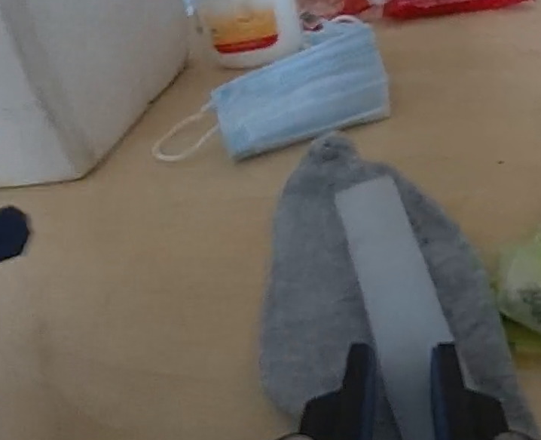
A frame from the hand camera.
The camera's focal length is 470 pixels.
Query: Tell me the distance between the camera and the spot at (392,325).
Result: 125 mm
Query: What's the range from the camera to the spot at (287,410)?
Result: 132 mm
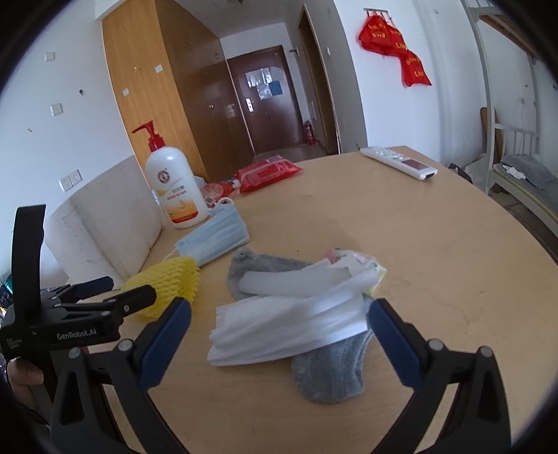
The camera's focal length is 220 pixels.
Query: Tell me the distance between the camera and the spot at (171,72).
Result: 1094 mm
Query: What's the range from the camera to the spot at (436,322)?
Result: 123 mm
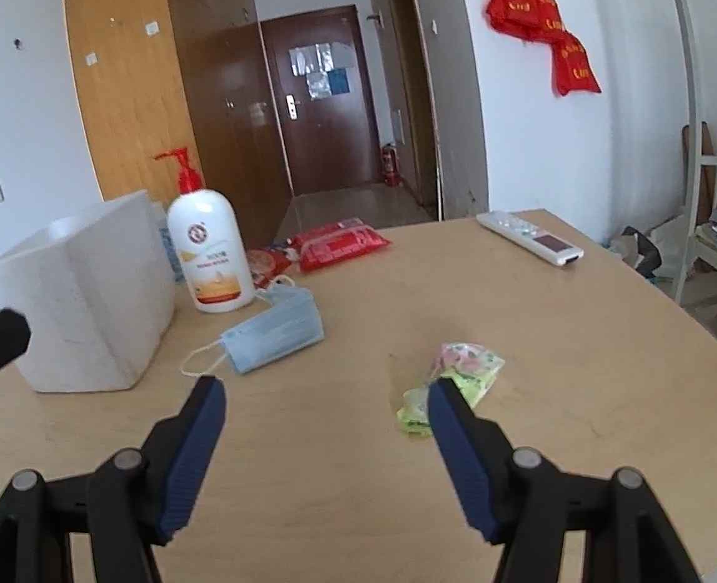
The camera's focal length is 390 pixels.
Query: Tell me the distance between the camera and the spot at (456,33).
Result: 1444 mm
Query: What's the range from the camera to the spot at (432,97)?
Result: 2136 mm
